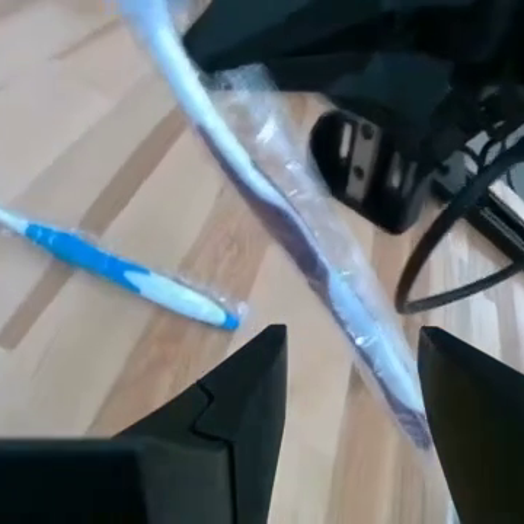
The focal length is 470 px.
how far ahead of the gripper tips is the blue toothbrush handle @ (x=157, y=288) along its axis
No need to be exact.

Approximately 13 cm.

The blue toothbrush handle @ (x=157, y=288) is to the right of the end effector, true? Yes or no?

No.

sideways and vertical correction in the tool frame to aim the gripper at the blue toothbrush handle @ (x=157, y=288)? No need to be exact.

9 cm to the left; 4 cm down.

